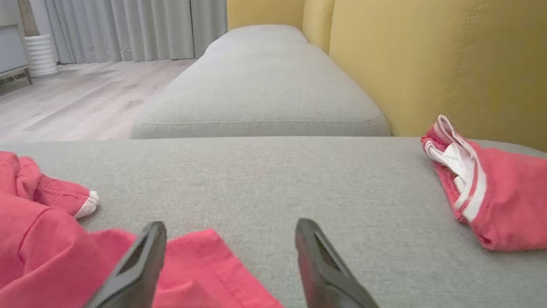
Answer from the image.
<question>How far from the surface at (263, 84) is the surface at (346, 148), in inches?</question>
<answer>17.7</answer>
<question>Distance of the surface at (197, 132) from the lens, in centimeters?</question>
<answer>67.5</answer>
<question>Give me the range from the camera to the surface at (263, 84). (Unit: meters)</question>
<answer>0.828</answer>
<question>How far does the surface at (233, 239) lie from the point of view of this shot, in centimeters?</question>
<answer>24.4</answer>
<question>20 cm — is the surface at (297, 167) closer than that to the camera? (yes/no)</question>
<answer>No</answer>
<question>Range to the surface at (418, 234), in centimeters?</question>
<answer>26.4</answer>
